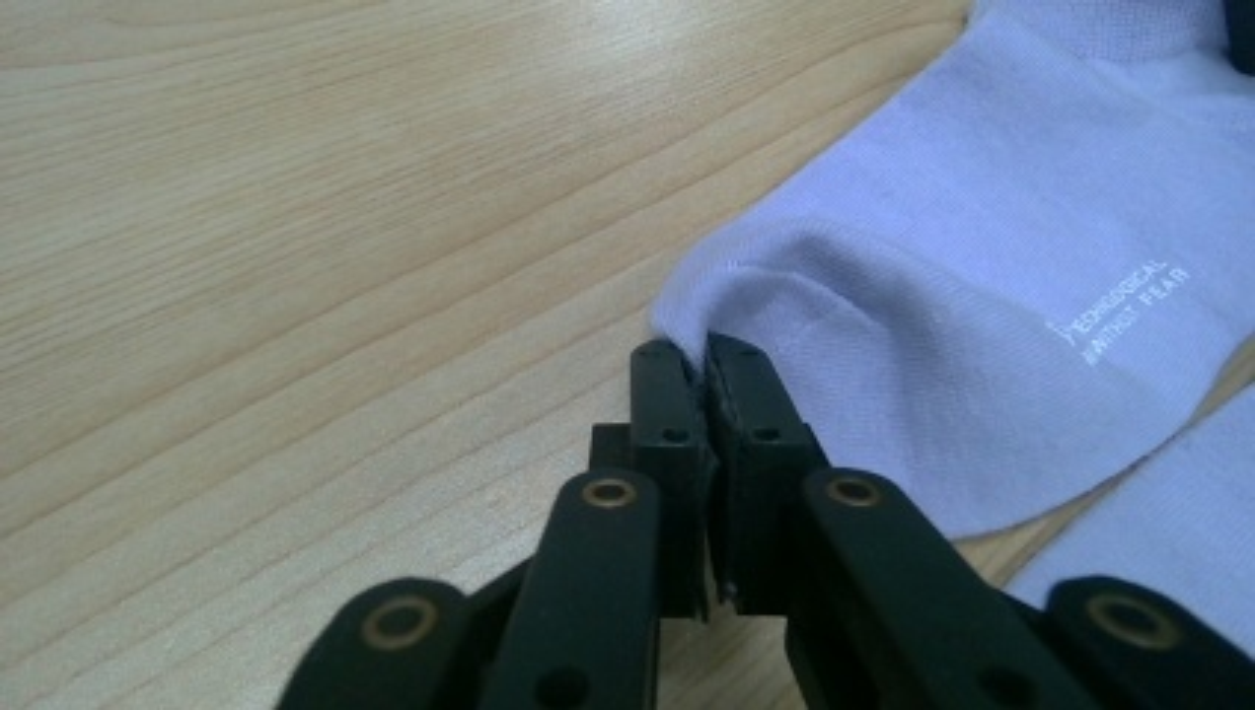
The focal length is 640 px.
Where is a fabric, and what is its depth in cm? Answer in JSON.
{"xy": [981, 276], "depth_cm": 11.2}
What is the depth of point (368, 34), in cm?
15.4
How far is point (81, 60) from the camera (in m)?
0.148
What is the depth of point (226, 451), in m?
0.111
